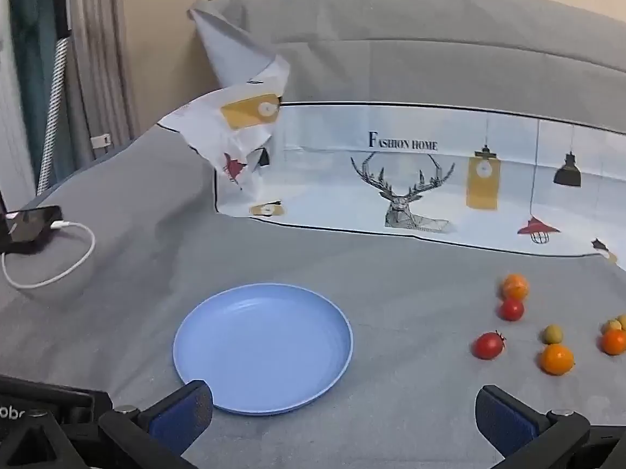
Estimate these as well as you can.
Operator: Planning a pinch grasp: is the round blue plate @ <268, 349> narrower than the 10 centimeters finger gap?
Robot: no
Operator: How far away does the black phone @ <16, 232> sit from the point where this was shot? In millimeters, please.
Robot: About 327 millimeters.
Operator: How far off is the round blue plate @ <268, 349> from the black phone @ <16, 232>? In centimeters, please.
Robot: Around 32.1 centimeters, point to point.
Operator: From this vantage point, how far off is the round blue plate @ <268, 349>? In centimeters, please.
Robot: Estimated at 44.4 centimeters.
